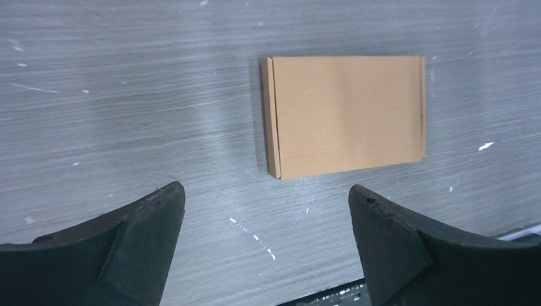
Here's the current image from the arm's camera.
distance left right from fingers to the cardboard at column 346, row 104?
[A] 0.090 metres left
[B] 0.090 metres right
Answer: [B]
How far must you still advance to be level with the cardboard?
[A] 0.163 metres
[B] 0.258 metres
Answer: [A]
